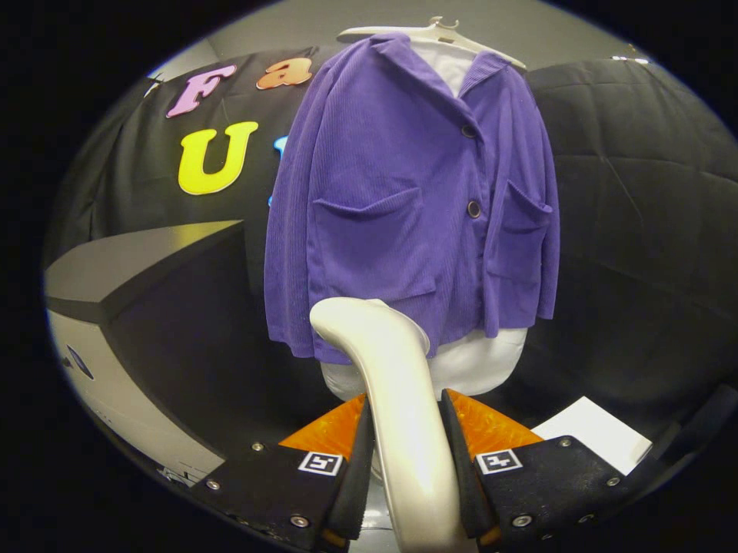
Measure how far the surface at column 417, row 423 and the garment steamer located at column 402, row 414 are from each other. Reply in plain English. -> Roughly 9 millimetres.
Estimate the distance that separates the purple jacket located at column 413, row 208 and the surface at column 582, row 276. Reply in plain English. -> Just about 625 millimetres.
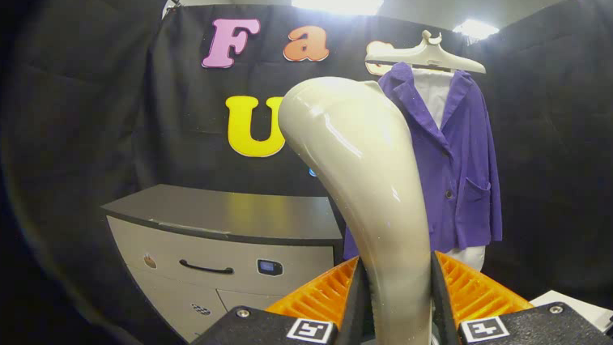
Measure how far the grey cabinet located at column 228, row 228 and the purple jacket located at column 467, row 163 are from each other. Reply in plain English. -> Roughly 619 millimetres.
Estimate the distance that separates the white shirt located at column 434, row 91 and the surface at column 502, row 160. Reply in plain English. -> Just about 689 millimetres.
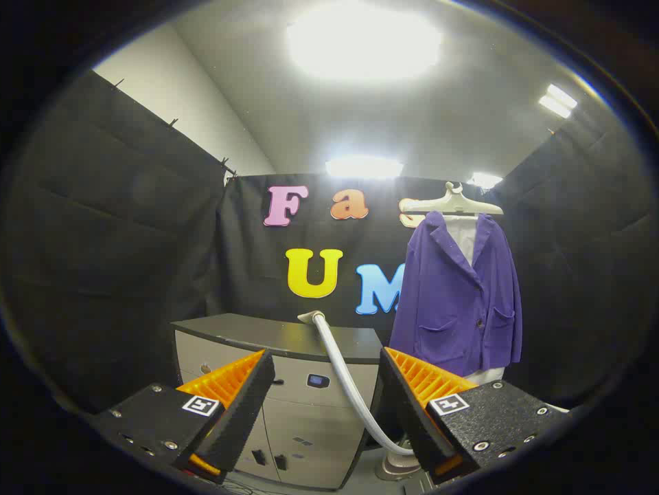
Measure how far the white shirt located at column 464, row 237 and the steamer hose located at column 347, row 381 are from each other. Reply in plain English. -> Roughly 602 millimetres.
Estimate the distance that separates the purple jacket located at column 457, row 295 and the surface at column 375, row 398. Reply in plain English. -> Just about 405 millimetres.
